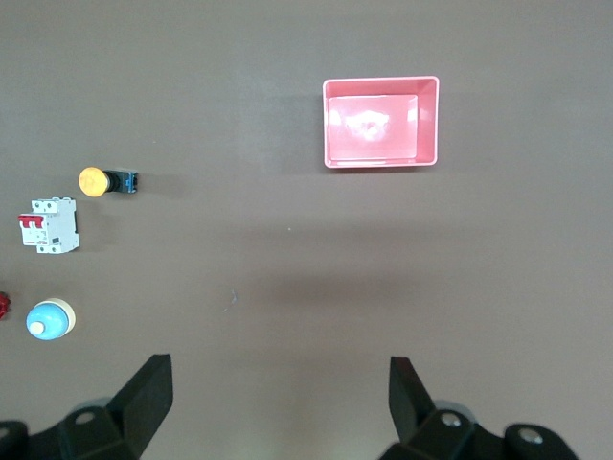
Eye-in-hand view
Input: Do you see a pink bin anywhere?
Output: yes
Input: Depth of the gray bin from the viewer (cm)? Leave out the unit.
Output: not in view
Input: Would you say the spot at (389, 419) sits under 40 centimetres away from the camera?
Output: no
